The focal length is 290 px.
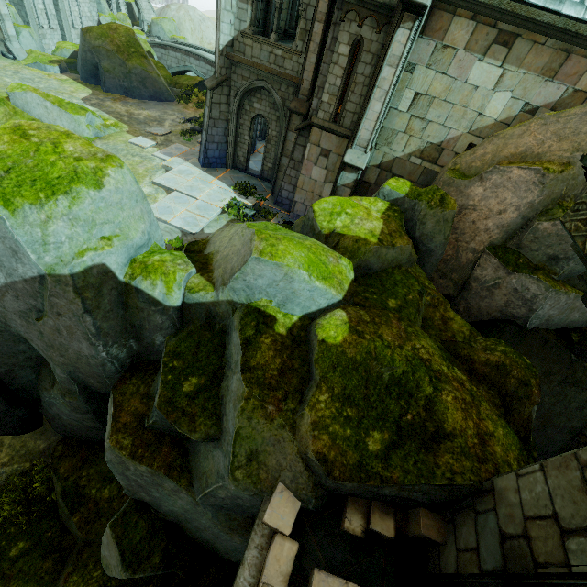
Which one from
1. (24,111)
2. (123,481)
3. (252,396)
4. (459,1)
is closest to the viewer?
(252,396)

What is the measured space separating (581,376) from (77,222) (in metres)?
12.2

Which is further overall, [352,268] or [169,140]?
[169,140]

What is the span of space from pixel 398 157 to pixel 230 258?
851 centimetres

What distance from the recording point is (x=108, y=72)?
1994cm

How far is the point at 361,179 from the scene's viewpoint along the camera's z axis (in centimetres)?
1179

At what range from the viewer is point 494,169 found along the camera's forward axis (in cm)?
784

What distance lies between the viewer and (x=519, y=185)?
299 inches

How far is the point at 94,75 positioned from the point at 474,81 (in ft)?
79.6

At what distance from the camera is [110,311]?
4891 mm

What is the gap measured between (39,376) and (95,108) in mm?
18808

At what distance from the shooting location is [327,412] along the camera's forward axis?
4086mm

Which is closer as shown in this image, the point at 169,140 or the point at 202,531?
the point at 202,531

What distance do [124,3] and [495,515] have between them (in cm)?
5395

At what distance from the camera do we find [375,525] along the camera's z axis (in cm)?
392

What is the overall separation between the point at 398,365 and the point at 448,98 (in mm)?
9433

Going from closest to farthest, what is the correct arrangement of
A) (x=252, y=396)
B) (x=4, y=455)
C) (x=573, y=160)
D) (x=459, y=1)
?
(x=252, y=396), (x=573, y=160), (x=459, y=1), (x=4, y=455)

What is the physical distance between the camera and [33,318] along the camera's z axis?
5.02 m

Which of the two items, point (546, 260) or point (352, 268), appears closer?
point (352, 268)

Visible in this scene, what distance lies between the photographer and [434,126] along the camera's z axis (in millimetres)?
9953

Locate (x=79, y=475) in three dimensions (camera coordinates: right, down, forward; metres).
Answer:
(-5.52, 4.69, 7.56)

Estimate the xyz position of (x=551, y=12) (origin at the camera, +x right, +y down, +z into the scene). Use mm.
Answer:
(6525, -7105, 7418)

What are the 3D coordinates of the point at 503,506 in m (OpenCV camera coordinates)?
(2.29, 2.33, 3.21)
